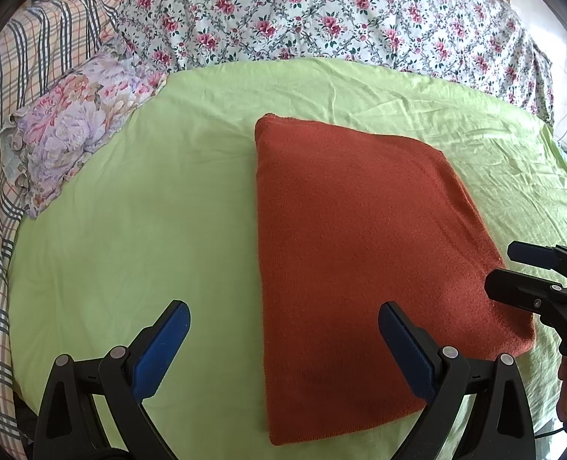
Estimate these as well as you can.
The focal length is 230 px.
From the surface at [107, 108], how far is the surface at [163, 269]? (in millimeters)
About 445 mm apart.
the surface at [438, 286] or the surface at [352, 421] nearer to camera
The surface at [352, 421], by the look of it.
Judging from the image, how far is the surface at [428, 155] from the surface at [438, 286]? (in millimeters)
Looks like 169 mm.
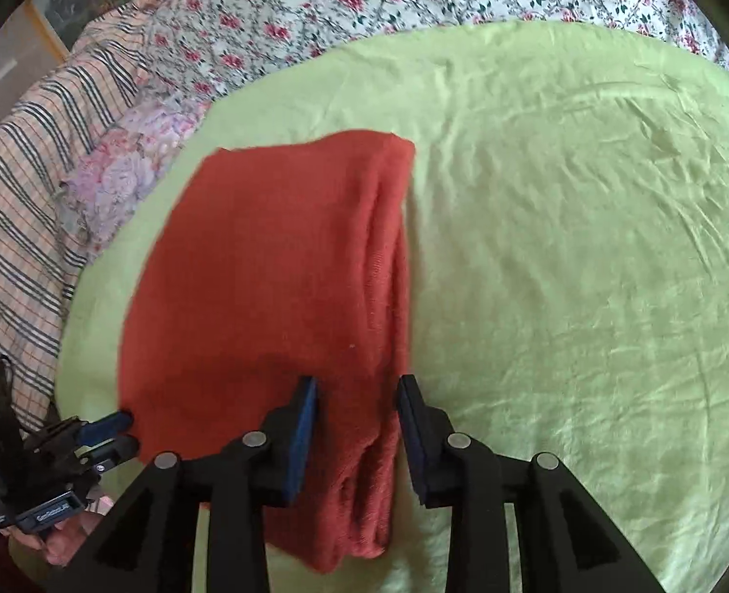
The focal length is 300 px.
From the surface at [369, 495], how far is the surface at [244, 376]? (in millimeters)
About 81 mm apart.
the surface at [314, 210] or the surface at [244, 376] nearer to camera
The surface at [244, 376], by the look of it.
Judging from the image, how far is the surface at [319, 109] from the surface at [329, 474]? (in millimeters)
Looks like 398 mm.
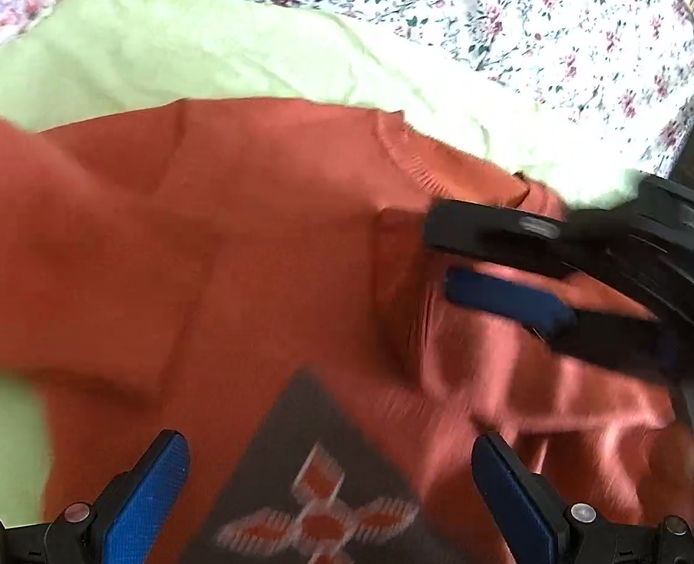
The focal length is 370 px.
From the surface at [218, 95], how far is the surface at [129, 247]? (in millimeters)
About 184 mm apart.
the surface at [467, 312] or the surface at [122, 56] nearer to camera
The surface at [467, 312], by the look of it.
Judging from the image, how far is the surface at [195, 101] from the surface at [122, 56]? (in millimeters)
Looks like 142 mm.
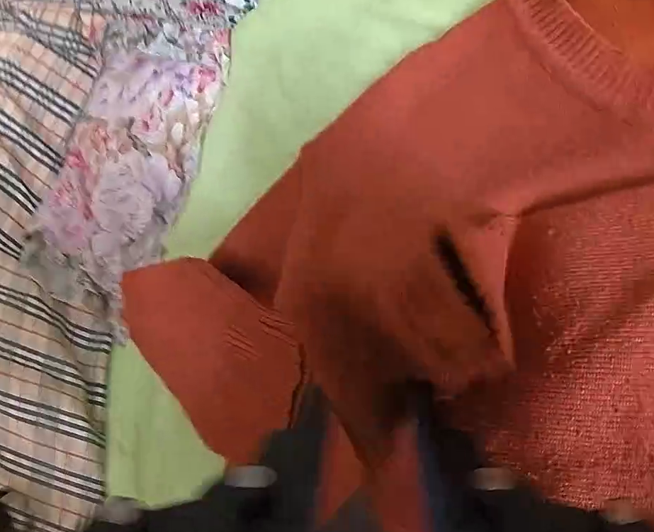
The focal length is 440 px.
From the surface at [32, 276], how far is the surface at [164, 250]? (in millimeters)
About 224 mm apart.
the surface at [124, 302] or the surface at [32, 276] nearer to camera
The surface at [124, 302], by the look of it.
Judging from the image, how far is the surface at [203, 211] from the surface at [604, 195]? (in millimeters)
Looks like 416 mm.
